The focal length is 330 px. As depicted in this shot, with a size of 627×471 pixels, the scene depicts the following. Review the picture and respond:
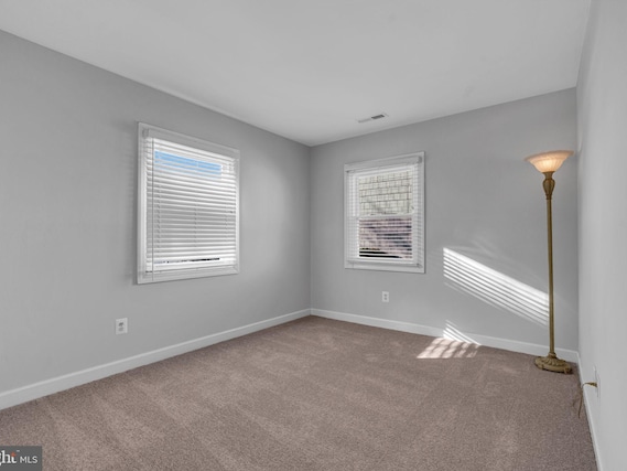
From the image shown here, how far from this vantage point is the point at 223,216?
11.8ft

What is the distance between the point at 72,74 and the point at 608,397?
3806mm

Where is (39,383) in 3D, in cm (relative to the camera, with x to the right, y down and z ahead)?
(-193, 104, 235)

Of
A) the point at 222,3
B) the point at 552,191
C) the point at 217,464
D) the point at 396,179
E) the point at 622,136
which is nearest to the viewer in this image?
the point at 622,136

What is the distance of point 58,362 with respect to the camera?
8.02 ft

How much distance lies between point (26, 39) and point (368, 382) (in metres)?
3.48

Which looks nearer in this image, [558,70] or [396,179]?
[558,70]

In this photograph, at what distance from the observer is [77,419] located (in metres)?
2.05

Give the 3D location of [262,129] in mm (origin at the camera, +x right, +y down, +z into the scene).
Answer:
(-632, -1321, 4127)

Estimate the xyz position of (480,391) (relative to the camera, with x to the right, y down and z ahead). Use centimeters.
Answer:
(123, 114, 240)

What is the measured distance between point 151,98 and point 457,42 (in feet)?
8.49

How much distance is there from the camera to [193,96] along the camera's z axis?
320 cm

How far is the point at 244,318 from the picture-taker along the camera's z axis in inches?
152

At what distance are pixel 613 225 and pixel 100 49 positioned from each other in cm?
327

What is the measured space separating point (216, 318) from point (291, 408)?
1.65m

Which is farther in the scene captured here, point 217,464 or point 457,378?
point 457,378

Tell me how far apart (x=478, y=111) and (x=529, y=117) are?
479 mm

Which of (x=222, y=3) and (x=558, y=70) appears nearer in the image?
(x=222, y=3)

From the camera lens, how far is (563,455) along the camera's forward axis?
169 cm

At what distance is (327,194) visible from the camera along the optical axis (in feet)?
15.3

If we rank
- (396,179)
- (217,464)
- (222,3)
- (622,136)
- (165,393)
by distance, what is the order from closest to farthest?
(622,136) → (217,464) → (222,3) → (165,393) → (396,179)

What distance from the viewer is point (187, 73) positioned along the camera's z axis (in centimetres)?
277

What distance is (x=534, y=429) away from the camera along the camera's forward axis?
1.91 meters
